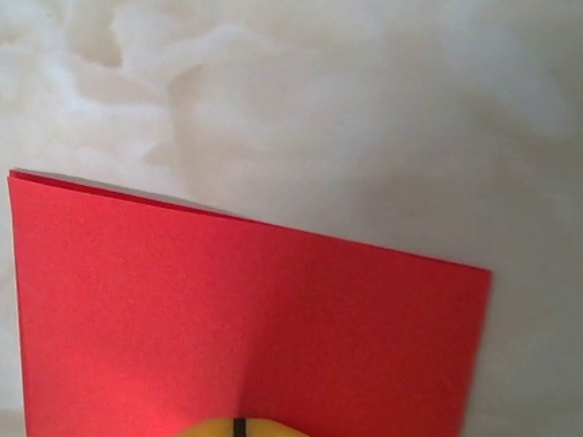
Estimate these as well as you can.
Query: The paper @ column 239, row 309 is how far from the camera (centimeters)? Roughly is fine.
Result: 9cm.
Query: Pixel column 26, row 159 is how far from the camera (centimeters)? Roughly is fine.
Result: 11cm.
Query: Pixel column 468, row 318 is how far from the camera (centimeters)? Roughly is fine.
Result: 7cm.
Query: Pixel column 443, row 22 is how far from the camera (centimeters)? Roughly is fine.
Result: 7cm.
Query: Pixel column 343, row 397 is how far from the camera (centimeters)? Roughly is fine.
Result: 8cm.
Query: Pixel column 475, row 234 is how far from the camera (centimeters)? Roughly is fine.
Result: 7cm.
